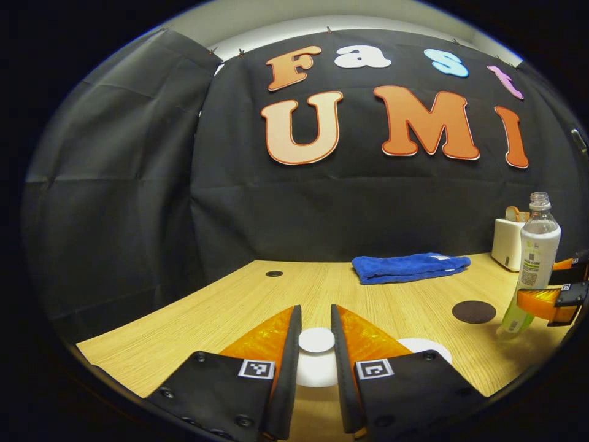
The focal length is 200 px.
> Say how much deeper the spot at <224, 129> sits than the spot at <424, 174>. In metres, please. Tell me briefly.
Just about 0.174 m.
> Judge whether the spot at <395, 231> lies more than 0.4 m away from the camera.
Yes.
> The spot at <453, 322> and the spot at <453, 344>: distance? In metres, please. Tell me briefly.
0.070 m or so.
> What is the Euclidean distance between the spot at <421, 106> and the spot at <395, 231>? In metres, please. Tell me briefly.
Around 0.519 m.
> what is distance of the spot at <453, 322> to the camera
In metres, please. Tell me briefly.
It's roughly 0.215 m from the lens.
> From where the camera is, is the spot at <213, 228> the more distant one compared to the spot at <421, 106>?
Yes.
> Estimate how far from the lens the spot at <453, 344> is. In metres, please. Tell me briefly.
The spot at <453, 344> sits about 0.161 m away.
